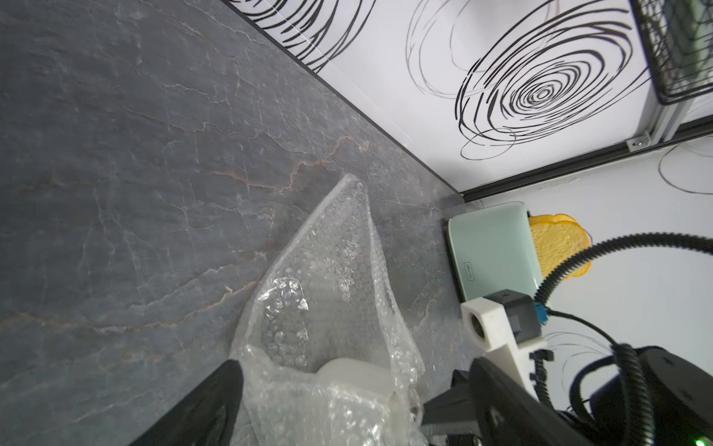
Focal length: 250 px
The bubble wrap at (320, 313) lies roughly 178 millimeters from the fingertips.
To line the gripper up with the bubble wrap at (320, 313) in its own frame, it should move 35 millimeters to the left and 111 millimeters down.
